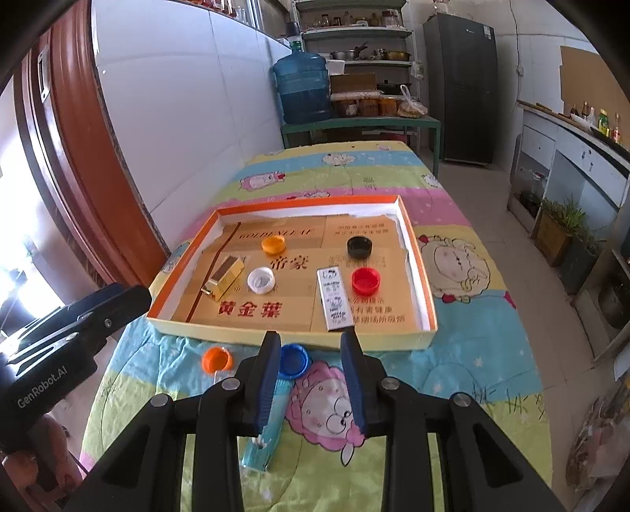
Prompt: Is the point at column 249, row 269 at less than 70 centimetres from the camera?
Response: Yes.

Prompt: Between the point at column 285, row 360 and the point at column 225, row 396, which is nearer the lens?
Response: Depth-wise, of the point at column 225, row 396 and the point at column 285, row 360, the nearer is the point at column 225, row 396.

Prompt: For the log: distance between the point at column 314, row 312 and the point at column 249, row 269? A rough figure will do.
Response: Measured point to point, the point at column 314, row 312 and the point at column 249, row 269 are 11 centimetres apart.

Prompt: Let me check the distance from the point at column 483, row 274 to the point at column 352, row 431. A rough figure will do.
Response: The vector from the point at column 483, row 274 to the point at column 352, row 431 has a length of 23 centimetres.

